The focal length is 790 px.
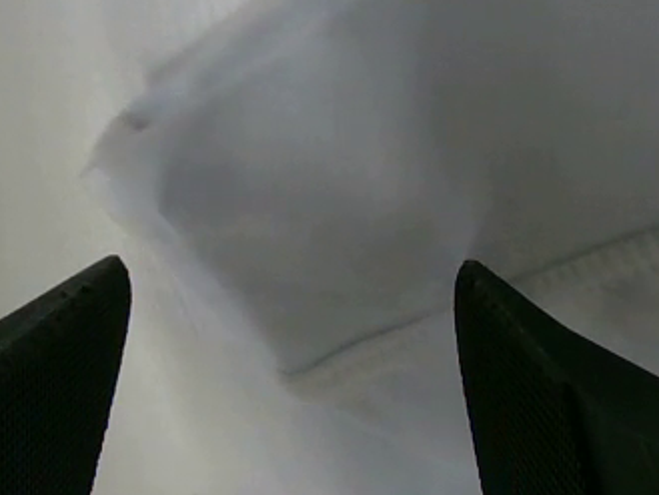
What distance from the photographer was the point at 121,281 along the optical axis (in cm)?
14.6

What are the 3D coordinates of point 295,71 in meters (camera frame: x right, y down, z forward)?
(-0.007, -0.036, 0.157)

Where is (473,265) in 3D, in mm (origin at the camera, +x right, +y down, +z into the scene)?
(26, 3, 145)

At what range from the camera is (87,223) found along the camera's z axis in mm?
193

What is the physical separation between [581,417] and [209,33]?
109 mm

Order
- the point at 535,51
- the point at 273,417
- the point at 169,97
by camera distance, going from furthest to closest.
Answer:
the point at 273,417
the point at 169,97
the point at 535,51

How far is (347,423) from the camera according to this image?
0.215 metres

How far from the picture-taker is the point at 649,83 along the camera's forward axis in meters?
0.144

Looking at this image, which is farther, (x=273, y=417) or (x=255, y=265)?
(x=273, y=417)

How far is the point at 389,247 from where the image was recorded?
0.178 meters

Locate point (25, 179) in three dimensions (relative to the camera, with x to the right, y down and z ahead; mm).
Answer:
(-74, -17, 188)

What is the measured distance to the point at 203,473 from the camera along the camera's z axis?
241 millimetres

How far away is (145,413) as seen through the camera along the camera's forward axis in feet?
0.754

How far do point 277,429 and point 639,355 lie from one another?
9.8cm

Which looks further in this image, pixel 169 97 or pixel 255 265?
pixel 255 265

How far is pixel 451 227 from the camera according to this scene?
0.172 m

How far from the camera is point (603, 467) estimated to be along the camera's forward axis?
0.237ft

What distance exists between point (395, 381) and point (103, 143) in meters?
0.092

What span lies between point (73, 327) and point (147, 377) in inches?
4.23

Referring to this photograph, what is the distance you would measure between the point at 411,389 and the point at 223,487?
2.97 inches

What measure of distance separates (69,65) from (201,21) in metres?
0.033

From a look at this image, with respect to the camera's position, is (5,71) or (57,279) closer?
(5,71)

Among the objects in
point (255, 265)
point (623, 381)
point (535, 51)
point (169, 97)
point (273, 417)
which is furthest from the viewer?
point (273, 417)
